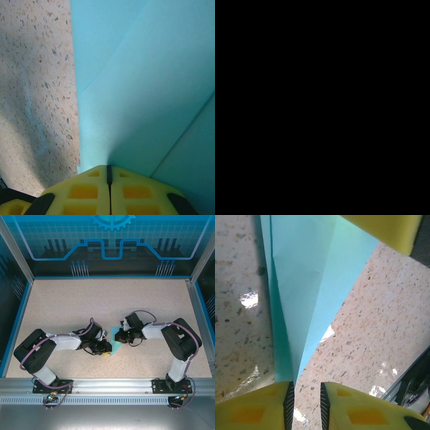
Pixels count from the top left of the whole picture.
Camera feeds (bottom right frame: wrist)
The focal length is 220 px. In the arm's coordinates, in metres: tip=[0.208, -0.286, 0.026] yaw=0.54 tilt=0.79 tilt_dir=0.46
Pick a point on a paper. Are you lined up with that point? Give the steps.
Paper: pixel (304, 279)
Where the gripper would land if lowered straight down: (283, 371)
Offset right in the picture ≈ 0.015 m
Offset up in the picture ≈ 0.042 m
Picture right, in the arm's axes = (cos(yaw), sin(yaw)) = (cos(0.54), sin(0.54)) = (0.858, 0.514)
Picture up, in the arm's axes = (-sin(yaw), cos(yaw)) = (-0.514, 0.858)
Move = offset right × picture right + offset up × picture up = 0.015 × (0.858, 0.514) + 0.042 × (-0.514, 0.858) = (-0.009, 0.044) m
Goal = tip + move = (0.208, -0.286) + (-0.009, 0.044) = (0.199, -0.242) m
Length of the move = √((-0.009)² + 0.044²) = 0.045 m
Lined up (within 0.02 m)? 0.045 ≥ 0.02, so no
